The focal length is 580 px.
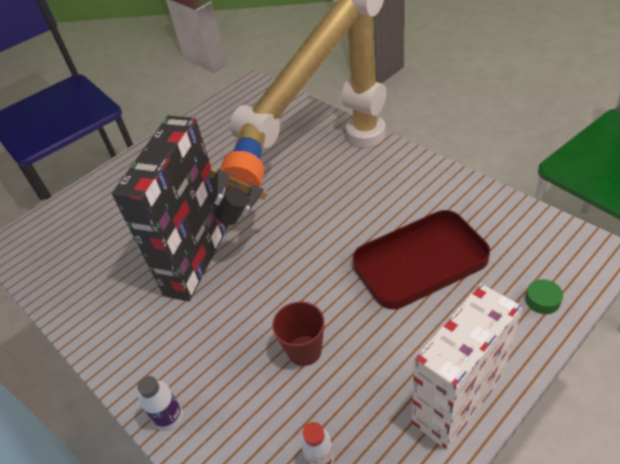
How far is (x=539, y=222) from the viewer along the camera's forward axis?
3.704ft

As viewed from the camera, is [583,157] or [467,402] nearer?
[467,402]

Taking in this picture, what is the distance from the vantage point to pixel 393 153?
1317mm

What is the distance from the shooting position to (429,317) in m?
1.010

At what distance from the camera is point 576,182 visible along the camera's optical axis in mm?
1694

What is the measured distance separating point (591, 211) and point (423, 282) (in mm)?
1454

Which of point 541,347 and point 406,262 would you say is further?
point 406,262

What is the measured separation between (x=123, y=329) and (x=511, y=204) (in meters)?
0.793

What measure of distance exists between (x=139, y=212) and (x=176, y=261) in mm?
136

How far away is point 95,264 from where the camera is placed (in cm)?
118.8

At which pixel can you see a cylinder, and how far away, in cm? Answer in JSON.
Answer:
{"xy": [232, 206], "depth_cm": 98.9}

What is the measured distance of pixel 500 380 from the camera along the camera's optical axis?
35.92 inches

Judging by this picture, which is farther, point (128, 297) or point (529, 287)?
point (128, 297)

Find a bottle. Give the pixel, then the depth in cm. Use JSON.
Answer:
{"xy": [317, 448], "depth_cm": 79.4}

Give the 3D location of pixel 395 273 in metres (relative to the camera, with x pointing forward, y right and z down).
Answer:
(1.081, 0.160, 0.077)

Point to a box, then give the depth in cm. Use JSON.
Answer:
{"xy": [463, 363], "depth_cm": 72.8}

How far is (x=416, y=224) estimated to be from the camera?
1137 millimetres

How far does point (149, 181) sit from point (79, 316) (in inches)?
14.16

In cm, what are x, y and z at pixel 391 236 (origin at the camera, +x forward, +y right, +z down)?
(112.6, 15.8, 0.9)

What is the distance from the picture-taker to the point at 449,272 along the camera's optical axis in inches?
42.06
